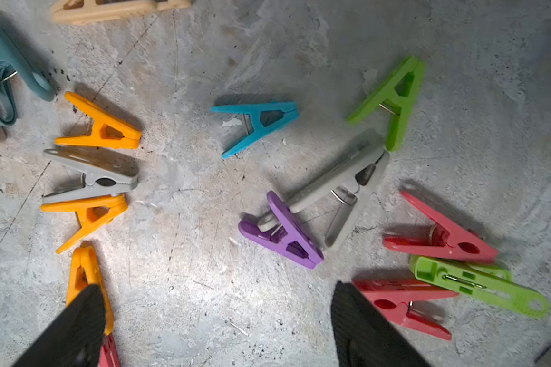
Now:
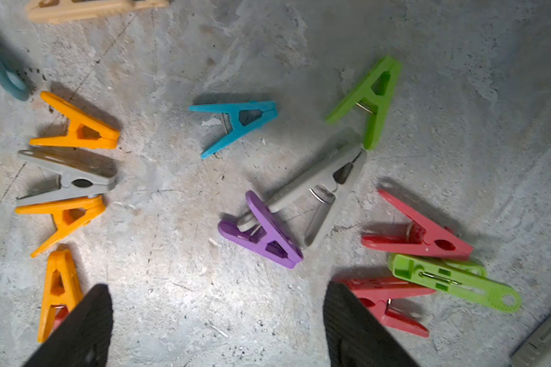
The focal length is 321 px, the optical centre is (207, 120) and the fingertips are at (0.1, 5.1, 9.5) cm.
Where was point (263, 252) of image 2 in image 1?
[283, 252]
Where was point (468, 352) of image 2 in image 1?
[491, 356]
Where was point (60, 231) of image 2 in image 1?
[84, 228]
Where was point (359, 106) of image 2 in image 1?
[382, 107]
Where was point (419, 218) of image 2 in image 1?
[442, 221]
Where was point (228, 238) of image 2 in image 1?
[249, 238]
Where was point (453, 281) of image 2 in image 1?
[477, 284]
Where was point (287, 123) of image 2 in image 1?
[308, 124]
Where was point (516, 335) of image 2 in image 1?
[542, 340]
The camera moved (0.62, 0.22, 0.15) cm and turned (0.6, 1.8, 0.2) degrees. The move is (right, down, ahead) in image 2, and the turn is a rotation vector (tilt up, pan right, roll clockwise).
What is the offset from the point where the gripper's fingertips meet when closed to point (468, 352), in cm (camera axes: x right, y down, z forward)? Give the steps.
Match in image 1: (491, 356)
Lens distortion: small
Without the rotation = (491, 356) rotated by (-0.6, -1.8, -0.2) degrees = (476, 354)
Shift in x = 476 - 468 = 8 px, too small to triangulate
Depth ≈ 18.8 cm
Right of the camera ≈ 15.3 cm
Down from the camera ≈ 12.7 cm
Offset = (right, down, depth) - fingertips = (15.3, 12.7, 18.8) - (0.1, 5.1, 9.5) = (15.2, 7.6, 9.3) cm
Between the fingers? no
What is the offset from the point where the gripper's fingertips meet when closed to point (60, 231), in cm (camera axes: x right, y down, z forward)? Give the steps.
Match in image 1: (84, 228)
Lens distortion: small
Without the rotation = (84, 228) rotated by (-0.6, -1.8, -0.2) degrees = (72, 234)
Shift in x = 72 - 60 = 12 px
Pixels from centre = 72 - 207 = -135 px
Depth = (focal length · move right - pixels from centre · move ahead) / shift = (321 · 0.62 - (-135) · 0.15) / 12 = (199.02 - (-20.25)) / 12 = 219.27 / 12 = 18.3 cm
Right of the camera ≈ -8.4 cm
Down from the camera ≈ 5.9 cm
Offset = (right, down, depth) - fingertips = (-8.4, 5.9, 18.3) - (0.1, 5.1, 9.5) = (-8.5, 0.8, 8.8) cm
Between the fingers? no
